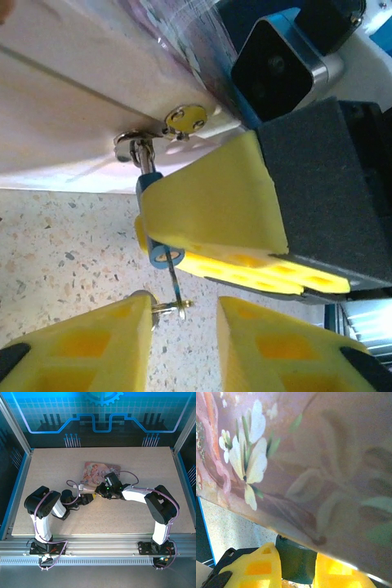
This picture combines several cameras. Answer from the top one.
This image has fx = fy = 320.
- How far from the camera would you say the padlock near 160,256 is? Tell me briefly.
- The estimated depth of the padlock near 160,256 from the camera is 10.3 centimeters.
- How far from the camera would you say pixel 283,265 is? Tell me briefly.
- The estimated depth of pixel 283,265 from the camera is 8.8 centimeters.
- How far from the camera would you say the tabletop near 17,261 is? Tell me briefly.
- The estimated depth of the tabletop near 17,261 from the camera is 11.7 centimeters.
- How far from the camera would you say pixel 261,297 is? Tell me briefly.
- The estimated depth of pixel 261,297 from the camera is 32.0 centimeters.
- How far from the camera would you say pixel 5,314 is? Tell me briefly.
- The estimated depth of pixel 5,314 from the camera is 10.6 centimeters.
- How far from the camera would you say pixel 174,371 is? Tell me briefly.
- The estimated depth of pixel 174,371 from the camera is 16.9 centimeters.
